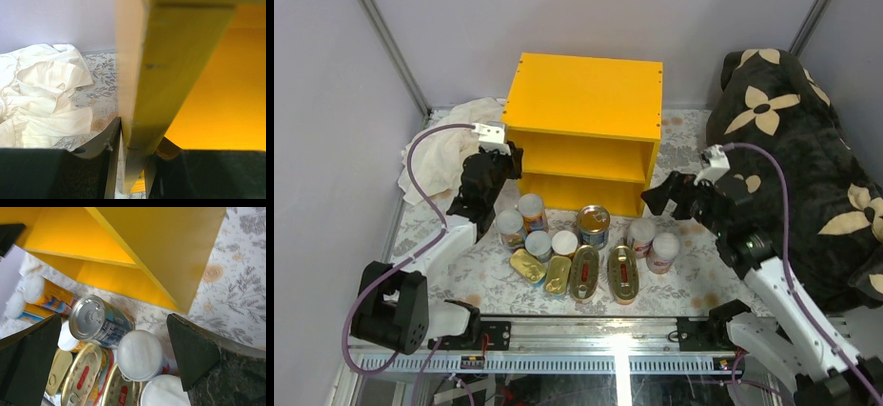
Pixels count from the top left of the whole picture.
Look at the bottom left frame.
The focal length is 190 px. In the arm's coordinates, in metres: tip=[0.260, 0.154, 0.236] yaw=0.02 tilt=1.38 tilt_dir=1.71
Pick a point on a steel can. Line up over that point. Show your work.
Steel can: pixel (100, 321)
Spot straight below the gripper: (188, 355)
Gap right in the image ≈ -0.111 m
Gap up in the image ≈ 0.053 m
Image right, in the arm's axes = (cos(yaw), sin(yaw)) = (cos(0.02), sin(0.02)) = (1.000, 0.020)
Image up, in the arm's axes = (-sin(yaw), cos(yaw)) = (-0.020, 1.000)
Move = gap right · image right + gap up · image up = -0.111 · (1.000, 0.020) + 0.053 · (-0.020, 1.000) = (-0.112, 0.051) m
New position = tip + move = (0.260, 0.154) + (-0.112, 0.051) = (0.148, 0.205) m
Length of the move = √((-0.112)² + 0.051²) = 0.123 m
Lined up already (within 0.02 m)? 0.123 ≥ 0.02, so no
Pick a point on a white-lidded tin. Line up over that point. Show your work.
White-lidded tin: pixel (140, 355)
Spot straight below the gripper: (188, 355)
Gap right in the image ≈ -0.033 m
Gap up in the image ≈ -0.011 m
Image right, in the arm's axes = (cos(yaw), sin(yaw)) = (cos(0.02), sin(0.02)) = (1.000, 0.020)
Image up, in the arm's axes = (-sin(yaw), cos(yaw)) = (-0.020, 1.000)
Move = gap right · image right + gap up · image up = -0.033 · (1.000, 0.020) + (-0.011) · (-0.020, 1.000) = (-0.033, -0.012) m
New position = tip + move = (0.260, 0.154) + (-0.033, -0.012) = (0.227, 0.142) m
Length of the move = √((-0.033)² + (-0.012)²) = 0.035 m
Lined up already (within 0.02 m)? 0.035 ≥ 0.02, so no
